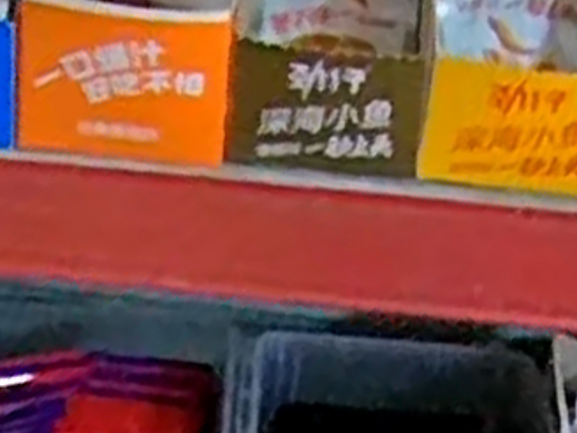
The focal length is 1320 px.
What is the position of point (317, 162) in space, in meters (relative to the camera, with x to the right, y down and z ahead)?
(0.011, -0.020, 0.482)

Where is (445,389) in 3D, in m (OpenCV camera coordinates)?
(0.087, 0.095, 0.733)

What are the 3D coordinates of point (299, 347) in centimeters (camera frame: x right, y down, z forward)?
(0.6, 7.2, 73.4)

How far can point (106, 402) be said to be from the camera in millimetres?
710

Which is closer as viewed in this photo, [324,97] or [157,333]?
[324,97]

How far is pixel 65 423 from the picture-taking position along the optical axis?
70.5 cm

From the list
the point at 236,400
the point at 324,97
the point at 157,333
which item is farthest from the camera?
the point at 157,333

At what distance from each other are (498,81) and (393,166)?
0.05 metres

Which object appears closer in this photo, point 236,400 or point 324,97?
point 324,97

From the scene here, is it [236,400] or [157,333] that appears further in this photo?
[157,333]

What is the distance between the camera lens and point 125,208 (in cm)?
48.4

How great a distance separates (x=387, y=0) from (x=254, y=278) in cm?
13.8

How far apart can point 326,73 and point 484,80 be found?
0.06 m

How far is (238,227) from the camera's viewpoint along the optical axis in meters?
0.48

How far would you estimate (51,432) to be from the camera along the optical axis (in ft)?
2.27

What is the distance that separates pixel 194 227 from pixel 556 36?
16.2cm

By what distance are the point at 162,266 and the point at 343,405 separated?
0.900ft

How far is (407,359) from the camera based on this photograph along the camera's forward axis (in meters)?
0.74

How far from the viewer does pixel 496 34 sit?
0.51 m

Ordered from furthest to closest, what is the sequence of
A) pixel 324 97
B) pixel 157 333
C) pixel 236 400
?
pixel 157 333, pixel 236 400, pixel 324 97

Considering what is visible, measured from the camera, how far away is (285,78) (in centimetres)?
46.4

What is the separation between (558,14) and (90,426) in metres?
0.34

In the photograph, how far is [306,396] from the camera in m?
0.74
